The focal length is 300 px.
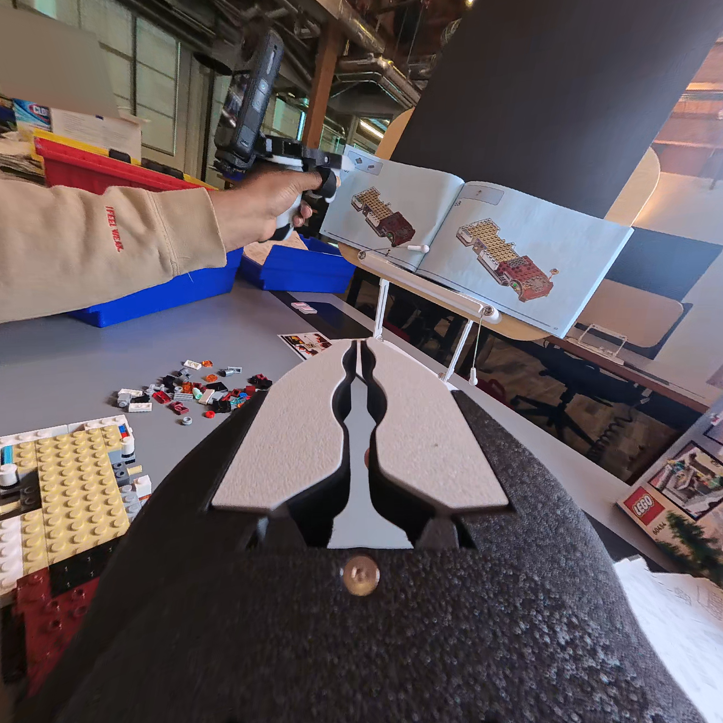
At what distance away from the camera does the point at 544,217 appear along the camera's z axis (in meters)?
0.338

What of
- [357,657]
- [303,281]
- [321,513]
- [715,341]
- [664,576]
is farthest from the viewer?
[715,341]

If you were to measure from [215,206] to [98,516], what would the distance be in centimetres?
28.7

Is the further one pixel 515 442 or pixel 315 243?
pixel 315 243

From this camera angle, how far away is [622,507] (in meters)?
0.368

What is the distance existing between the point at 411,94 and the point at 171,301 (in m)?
4.997

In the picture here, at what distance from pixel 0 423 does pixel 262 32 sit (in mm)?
390

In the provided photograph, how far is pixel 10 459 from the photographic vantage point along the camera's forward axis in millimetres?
181

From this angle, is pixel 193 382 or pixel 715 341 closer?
pixel 193 382

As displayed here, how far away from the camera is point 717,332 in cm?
354.7

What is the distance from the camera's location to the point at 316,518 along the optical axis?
71mm

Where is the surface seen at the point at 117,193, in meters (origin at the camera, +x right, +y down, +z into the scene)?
(-0.219, -0.151, 0.273)

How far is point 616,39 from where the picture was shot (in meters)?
0.329

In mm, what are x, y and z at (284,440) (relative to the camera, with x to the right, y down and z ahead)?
(-20, 20, 78)

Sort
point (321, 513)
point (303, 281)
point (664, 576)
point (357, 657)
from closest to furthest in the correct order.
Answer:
point (357, 657) < point (321, 513) < point (664, 576) < point (303, 281)

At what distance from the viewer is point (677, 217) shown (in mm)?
4185

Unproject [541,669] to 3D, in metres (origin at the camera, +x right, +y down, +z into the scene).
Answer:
(0.024, 0.041, 0.040)

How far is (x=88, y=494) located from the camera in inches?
6.97

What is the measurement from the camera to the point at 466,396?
0.093 meters

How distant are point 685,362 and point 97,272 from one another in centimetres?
531.3

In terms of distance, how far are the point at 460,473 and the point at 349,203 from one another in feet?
1.541

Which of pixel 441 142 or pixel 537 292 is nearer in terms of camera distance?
pixel 537 292

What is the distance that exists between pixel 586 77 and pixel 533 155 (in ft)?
0.302
